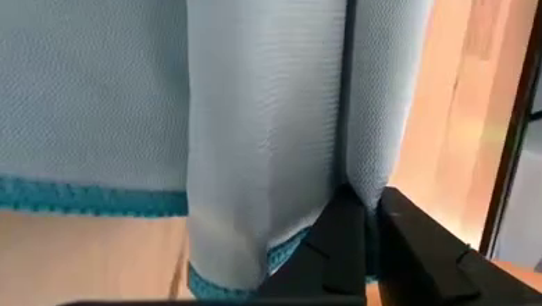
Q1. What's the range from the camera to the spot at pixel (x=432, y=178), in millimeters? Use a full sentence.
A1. The distance between the lens and the spot at pixel (x=432, y=178) is 221 millimeters.

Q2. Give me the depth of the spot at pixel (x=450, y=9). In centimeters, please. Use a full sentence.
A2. From where the picture was taken, the spot at pixel (x=450, y=9) is about 18.3 centimeters away.

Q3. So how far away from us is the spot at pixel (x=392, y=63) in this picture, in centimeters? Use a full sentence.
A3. The distance between the lens and the spot at pixel (x=392, y=63) is 10.4 centimeters.

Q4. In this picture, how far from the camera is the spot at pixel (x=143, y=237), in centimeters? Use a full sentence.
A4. Relative to the camera, the spot at pixel (x=143, y=237) sits at a depth of 11.4 centimeters.

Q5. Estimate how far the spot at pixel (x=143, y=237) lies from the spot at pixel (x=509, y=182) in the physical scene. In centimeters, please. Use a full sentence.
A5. As the crow flies, the spot at pixel (x=509, y=182) to the spot at pixel (x=143, y=237) is 26.2 centimeters.

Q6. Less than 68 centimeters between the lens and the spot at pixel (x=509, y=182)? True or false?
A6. True.

